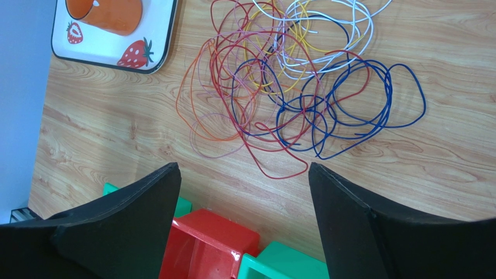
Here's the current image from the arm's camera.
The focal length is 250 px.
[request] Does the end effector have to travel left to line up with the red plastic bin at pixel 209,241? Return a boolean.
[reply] True
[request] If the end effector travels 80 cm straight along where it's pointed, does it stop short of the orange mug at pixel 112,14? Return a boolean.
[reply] False
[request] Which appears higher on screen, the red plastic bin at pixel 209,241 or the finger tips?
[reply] The finger tips.
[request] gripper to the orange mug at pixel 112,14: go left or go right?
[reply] Left.
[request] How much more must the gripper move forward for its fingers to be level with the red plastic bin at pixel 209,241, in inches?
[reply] 0.4 in.
